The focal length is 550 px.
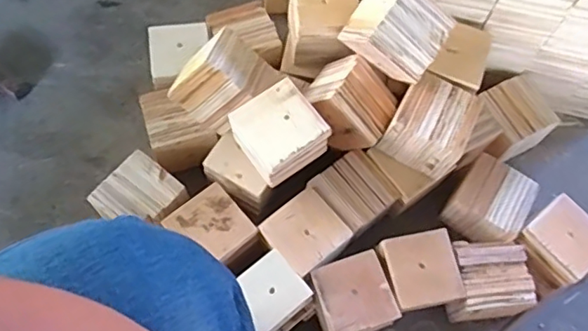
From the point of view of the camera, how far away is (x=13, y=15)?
0.965 metres

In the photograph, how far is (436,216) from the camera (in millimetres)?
829

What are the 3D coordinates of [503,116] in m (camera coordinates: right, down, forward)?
(0.309, -0.073, 0.819)

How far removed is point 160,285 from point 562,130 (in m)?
0.831

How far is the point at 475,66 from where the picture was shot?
742 mm

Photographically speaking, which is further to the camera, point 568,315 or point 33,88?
point 33,88

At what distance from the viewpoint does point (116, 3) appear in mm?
964

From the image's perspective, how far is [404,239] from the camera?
73.4cm

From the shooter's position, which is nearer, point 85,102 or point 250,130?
point 250,130

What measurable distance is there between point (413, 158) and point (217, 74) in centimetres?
28.3

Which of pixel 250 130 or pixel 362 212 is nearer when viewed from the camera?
pixel 250 130

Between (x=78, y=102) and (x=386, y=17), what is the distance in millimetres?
507

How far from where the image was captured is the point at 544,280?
0.752 metres

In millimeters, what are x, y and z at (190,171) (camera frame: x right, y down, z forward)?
(-158, 9, 844)

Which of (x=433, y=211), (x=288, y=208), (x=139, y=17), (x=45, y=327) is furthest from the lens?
(x=139, y=17)

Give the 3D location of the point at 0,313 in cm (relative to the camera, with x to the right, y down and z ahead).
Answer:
(-11.2, 5.6, 21.2)

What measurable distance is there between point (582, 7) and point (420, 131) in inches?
10.81

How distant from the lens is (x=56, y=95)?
2.912 ft

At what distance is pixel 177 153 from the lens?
787 mm

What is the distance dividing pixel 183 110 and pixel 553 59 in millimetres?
543

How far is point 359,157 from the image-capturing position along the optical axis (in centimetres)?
77.8

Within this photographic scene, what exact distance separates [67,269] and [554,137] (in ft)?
2.764

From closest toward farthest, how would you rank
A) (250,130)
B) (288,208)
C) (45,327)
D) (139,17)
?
(45,327), (250,130), (288,208), (139,17)
